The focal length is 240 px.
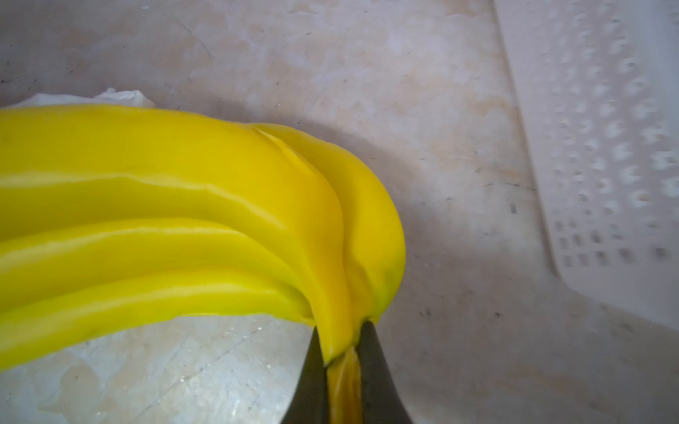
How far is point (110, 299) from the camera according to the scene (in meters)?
0.091

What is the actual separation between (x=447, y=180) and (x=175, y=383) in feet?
0.743

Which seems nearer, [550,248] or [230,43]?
[550,248]

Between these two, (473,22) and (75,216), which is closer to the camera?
(75,216)

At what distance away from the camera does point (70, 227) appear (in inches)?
3.05

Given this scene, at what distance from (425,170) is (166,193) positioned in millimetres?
168

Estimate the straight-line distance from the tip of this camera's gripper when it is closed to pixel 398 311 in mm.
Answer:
77

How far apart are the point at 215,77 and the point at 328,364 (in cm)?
23.1

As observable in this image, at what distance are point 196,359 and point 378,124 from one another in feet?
0.670

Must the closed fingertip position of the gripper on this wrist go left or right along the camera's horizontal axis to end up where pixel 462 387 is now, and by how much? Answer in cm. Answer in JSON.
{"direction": "right", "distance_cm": 7.6}

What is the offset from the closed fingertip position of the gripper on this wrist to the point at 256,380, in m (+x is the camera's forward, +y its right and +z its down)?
(0.053, -0.054, 0.050)

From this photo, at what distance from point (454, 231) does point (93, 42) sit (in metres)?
0.350

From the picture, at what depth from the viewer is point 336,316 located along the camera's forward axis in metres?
0.074

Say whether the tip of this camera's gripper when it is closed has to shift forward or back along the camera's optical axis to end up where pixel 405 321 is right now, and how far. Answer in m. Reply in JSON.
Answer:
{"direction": "forward", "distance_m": 0.064}

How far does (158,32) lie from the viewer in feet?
0.724

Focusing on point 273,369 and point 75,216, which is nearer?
point 75,216

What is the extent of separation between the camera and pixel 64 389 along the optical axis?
146mm

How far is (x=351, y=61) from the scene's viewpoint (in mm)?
216

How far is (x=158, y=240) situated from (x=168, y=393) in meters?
0.121

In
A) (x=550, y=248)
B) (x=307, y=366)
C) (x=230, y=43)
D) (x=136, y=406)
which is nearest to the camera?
(x=307, y=366)

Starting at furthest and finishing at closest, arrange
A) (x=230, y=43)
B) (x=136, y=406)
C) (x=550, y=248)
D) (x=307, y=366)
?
(x=230, y=43), (x=550, y=248), (x=136, y=406), (x=307, y=366)

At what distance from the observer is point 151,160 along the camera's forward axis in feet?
0.242

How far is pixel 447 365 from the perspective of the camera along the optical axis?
6.03 inches

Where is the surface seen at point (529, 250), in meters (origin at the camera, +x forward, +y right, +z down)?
(0.172, 0.136, 0.029)

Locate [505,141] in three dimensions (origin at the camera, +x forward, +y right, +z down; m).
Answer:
(0.197, 0.136, -0.052)

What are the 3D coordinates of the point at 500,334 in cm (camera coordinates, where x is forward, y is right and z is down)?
(15.9, 10.6, 7.8)

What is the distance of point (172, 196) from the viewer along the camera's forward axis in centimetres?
7.7
